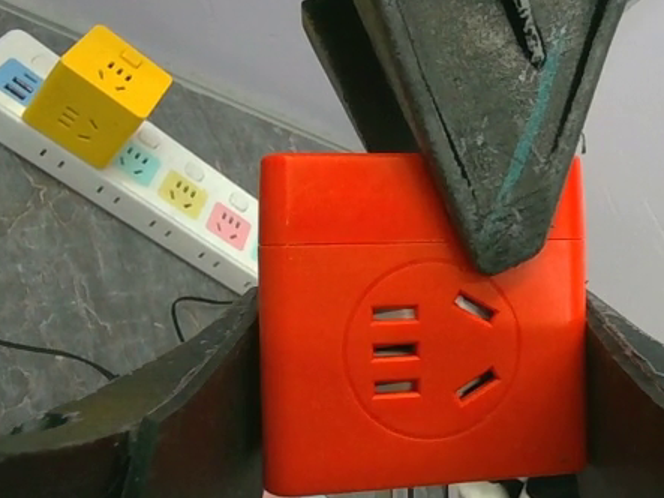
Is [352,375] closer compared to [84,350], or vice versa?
[352,375]

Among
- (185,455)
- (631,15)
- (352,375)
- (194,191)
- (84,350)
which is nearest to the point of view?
(185,455)

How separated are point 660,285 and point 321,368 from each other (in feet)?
2.038

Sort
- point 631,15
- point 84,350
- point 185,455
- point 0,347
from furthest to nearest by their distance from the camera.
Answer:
point 631,15 > point 84,350 > point 0,347 > point 185,455

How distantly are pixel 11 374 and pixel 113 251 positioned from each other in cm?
11.4

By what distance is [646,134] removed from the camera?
2.200 ft

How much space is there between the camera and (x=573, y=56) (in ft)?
0.334

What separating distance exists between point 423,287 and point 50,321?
14.25 inches

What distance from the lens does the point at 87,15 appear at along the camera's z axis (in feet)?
2.084

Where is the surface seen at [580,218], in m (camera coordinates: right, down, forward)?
(0.045, -0.005, 0.111)

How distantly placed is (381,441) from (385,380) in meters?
0.011

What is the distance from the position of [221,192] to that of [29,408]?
0.216 m

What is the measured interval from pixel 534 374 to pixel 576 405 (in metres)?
0.010

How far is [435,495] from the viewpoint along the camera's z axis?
554 millimetres

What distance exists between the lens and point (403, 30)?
97mm

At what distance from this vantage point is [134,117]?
0.435 metres

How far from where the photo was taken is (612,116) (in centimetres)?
70.6

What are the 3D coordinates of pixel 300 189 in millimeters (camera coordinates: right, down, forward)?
(-5, -10, 111)

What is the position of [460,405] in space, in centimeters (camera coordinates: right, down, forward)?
(2.3, 2.7, 11.2)

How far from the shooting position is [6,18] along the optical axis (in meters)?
0.532

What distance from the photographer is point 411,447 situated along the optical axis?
4.41 inches

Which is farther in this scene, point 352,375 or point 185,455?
point 352,375
